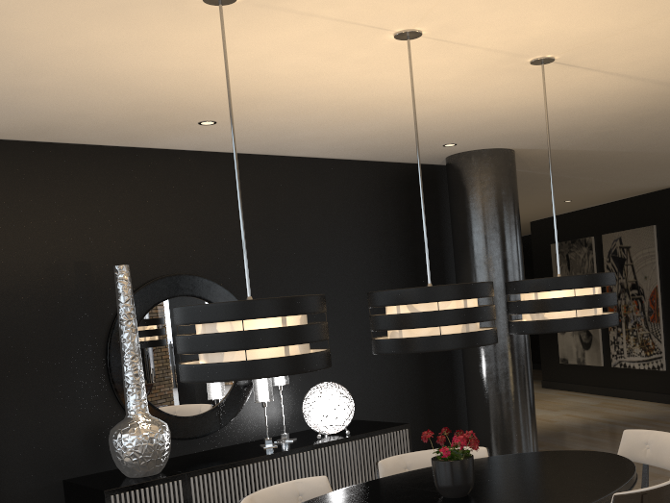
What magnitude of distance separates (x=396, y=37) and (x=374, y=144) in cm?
241

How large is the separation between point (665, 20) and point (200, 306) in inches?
94.7

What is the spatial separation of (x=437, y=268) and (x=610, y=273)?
3.10 metres

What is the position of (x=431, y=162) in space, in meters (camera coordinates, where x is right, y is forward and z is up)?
(0.79, 7.02, 0.72)

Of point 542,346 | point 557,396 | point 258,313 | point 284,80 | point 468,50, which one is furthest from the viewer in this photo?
point 542,346

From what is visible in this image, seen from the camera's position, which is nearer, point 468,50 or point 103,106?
point 468,50

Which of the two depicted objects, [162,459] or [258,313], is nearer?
[258,313]

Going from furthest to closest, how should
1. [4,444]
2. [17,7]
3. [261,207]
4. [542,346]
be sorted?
[542,346] > [261,207] > [4,444] > [17,7]

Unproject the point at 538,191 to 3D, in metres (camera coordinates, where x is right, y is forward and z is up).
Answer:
(2.34, 9.76, 0.68)

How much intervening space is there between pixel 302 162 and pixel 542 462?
10.0 feet

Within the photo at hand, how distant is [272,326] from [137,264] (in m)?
2.75

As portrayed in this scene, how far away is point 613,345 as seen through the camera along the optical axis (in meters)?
11.6

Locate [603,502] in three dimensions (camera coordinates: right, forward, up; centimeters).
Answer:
(108, 327, -100)

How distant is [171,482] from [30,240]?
5.27 ft

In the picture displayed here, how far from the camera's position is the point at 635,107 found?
5505 mm

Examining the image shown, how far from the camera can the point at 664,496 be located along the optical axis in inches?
127

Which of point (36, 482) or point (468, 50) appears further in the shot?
point (36, 482)

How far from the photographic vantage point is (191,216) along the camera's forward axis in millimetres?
5682

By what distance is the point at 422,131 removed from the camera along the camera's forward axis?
18.8 ft

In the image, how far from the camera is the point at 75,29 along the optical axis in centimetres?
333

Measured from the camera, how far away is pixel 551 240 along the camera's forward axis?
13.2 m

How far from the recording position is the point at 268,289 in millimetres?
5984

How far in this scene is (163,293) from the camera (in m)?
5.46
